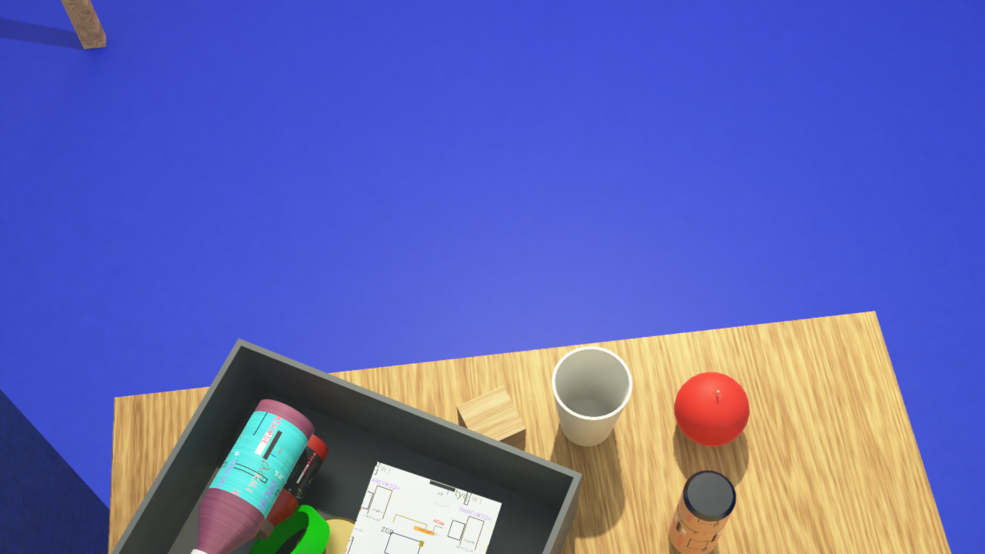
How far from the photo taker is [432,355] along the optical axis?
235.2cm

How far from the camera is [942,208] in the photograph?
98.60 inches

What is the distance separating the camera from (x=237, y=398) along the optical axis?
1.334 metres

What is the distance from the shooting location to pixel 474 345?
7.750 ft

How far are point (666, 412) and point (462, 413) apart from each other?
0.241 m

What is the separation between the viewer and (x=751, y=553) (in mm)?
1293

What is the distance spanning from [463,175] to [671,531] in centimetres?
139.6

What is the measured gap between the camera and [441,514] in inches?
47.32

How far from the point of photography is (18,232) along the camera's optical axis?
8.227 feet

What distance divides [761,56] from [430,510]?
1.811 meters

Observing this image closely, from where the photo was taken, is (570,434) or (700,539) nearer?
(700,539)

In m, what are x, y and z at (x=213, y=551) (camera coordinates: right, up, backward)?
(-0.273, -0.268, -1.166)

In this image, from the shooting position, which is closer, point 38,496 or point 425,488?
point 425,488

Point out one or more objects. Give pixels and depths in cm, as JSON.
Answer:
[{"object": "can", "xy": [702, 512], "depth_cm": 117.8}]

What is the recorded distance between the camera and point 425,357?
7.711ft

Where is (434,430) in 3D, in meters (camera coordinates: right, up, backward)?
(-0.062, -0.163, -1.266)

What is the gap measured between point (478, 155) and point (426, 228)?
0.709 ft

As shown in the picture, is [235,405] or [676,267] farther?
[676,267]
